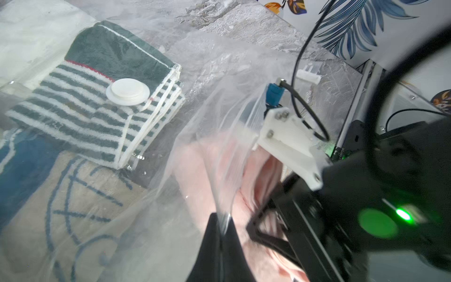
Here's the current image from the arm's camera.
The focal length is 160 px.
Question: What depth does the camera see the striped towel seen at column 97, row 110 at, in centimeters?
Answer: 24.9 cm

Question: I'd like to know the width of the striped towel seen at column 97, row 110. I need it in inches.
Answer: 7.7 in

